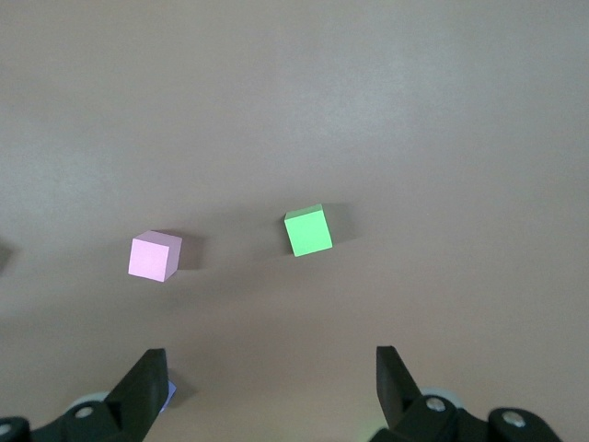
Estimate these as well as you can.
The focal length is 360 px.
**Suppose the light pink block at x=154, y=260 and a cup placed at the exact middle of the image trade positions. Which way does the light pink block at x=154, y=260 travel, left or right?**
right

**If I'm looking into the lens and want the light pink block at x=154, y=260 moved next to the green block at x=307, y=229, do I move it to my right or left?**
left

